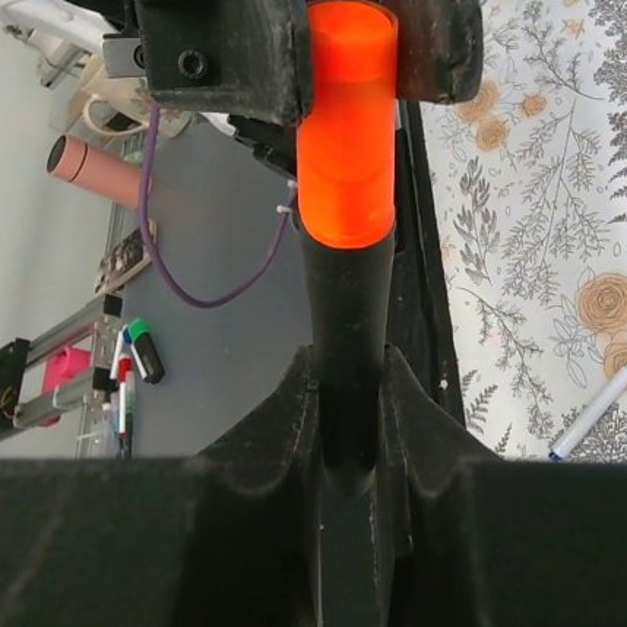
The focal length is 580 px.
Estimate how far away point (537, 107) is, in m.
0.442
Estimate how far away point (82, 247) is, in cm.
240.1
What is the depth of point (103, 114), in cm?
83.2
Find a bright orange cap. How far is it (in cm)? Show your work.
Position in the image: (348, 133)
Opposite edges: (344, 247), (348, 0)
Size in the image = √((348 - 344)² + (247 - 0)²) = 247 px
Physical size ≈ 3.7 cm
Distance from the camera = focal length · physical size / size in the image = 580 · 3.7 / 247 = 8.7 cm
